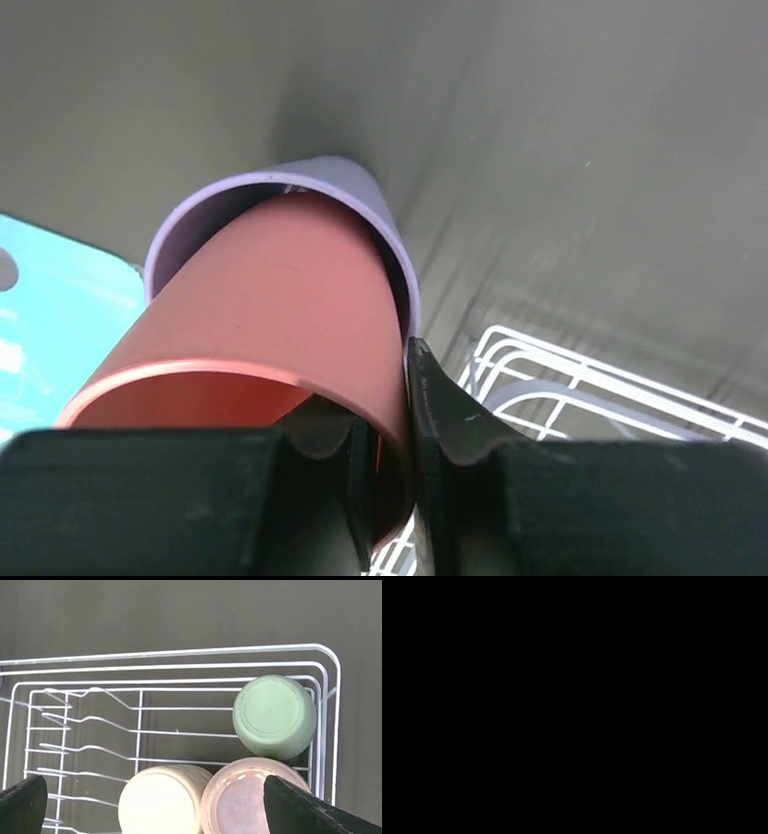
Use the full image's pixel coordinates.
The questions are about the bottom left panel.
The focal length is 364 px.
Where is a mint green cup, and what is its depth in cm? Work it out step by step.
Pixel: (275, 714)
Endpoints: (232, 717), (316, 717)
Size in the image = 316 - 232 = 84 px
True size: about 6.6 cm
Distance = focal length * true size / size in the image = 364 * 6.6 / 84 = 28.6 cm
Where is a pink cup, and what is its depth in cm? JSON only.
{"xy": [249, 813], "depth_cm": 26.5}
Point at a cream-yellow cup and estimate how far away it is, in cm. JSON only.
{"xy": [160, 811], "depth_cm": 32.0}
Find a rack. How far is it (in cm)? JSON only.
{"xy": [144, 657], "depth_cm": 46.0}
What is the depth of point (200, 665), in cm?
41.5
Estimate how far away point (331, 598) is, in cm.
38.1
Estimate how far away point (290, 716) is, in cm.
27.0
